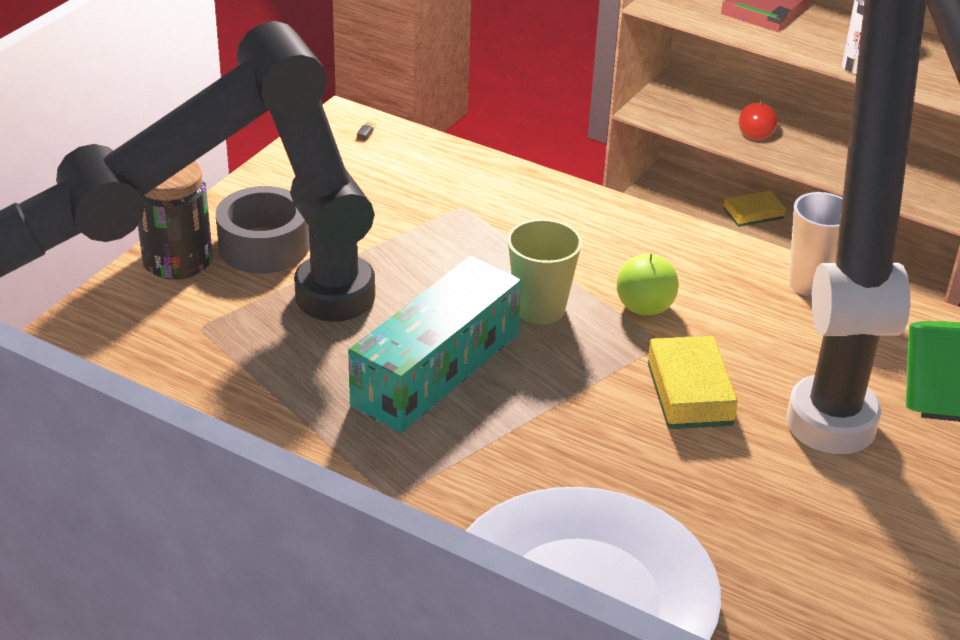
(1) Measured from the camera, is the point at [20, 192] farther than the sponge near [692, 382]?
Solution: Yes.
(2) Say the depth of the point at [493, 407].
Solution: 1.5 meters.
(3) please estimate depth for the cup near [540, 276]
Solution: 1.6 meters.
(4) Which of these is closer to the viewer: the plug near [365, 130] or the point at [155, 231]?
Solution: The point at [155, 231].
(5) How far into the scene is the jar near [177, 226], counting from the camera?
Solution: 1.6 meters.
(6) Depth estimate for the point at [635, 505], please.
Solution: 1.4 meters.
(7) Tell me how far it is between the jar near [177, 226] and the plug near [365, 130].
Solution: 0.4 meters.
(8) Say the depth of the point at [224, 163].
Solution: 2.2 meters.
